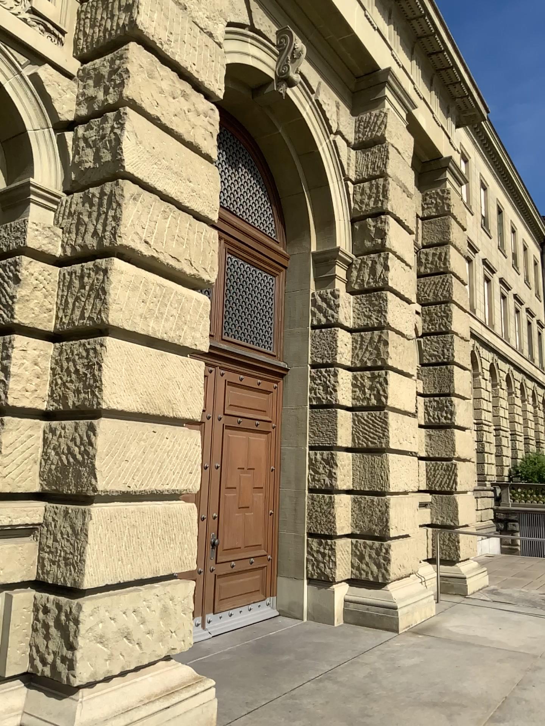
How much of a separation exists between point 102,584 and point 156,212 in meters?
2.35

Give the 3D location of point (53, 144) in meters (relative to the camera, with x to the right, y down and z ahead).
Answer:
(-1.48, -1.43, 4.11)

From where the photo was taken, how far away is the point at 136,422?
383 centimetres

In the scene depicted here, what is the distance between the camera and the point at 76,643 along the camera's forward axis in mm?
3340

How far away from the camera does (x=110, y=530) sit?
11.8 ft

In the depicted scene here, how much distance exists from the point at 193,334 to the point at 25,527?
1632mm

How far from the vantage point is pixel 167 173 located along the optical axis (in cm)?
416

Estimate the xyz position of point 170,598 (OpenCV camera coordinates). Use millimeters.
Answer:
(-646, 1557, 3869)

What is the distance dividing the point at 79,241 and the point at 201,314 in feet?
3.20

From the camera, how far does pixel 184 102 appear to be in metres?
4.46

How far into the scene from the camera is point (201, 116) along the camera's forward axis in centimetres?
461

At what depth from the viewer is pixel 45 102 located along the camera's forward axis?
409 centimetres

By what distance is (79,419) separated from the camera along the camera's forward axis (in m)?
3.71

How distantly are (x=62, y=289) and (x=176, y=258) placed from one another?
776 millimetres

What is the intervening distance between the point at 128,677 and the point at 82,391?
5.64 feet

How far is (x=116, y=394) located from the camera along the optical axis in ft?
12.3

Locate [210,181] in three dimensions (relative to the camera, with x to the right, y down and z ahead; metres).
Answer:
(-0.47, -1.32, 4.61)
